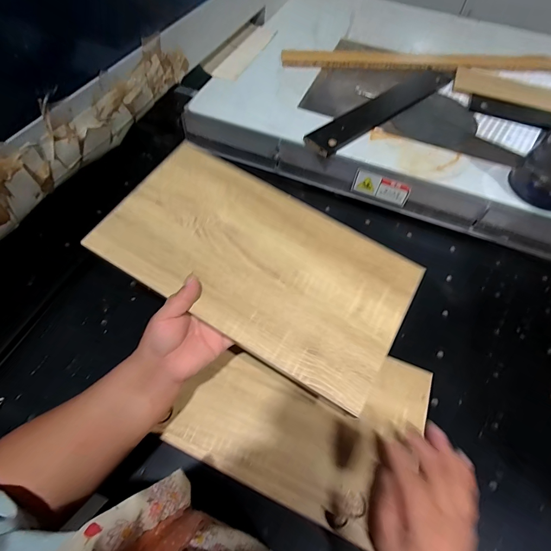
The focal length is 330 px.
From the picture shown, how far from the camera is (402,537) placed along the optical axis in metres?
0.283

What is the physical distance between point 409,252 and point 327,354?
0.352 metres

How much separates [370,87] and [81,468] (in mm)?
802

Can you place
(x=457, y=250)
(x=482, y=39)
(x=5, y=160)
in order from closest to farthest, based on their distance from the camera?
(x=5, y=160), (x=457, y=250), (x=482, y=39)

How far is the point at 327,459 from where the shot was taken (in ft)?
1.288

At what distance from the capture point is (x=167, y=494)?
25.7cm

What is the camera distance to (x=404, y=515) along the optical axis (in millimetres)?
288

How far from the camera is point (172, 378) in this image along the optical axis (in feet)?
1.141

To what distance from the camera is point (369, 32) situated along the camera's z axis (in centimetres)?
86.2

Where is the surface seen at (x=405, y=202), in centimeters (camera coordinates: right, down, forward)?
(23.7, -13.3, 61.0)

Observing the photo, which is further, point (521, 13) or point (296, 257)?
point (521, 13)

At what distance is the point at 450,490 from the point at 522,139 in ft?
2.167

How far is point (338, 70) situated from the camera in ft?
2.420

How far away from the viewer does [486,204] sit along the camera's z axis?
0.559 meters

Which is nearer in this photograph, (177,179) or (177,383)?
(177,383)

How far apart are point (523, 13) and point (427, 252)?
1.940 metres

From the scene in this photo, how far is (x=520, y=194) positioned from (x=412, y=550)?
1.783 feet

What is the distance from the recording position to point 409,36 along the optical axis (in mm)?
882

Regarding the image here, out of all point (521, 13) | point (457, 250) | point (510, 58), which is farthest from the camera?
point (521, 13)

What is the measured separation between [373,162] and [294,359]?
0.401 metres

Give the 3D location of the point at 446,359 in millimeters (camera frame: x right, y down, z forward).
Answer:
(262, 129, 513)

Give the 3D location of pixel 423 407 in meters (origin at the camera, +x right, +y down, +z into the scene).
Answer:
(0.190, 0.170, 0.430)

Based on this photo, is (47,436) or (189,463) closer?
(47,436)
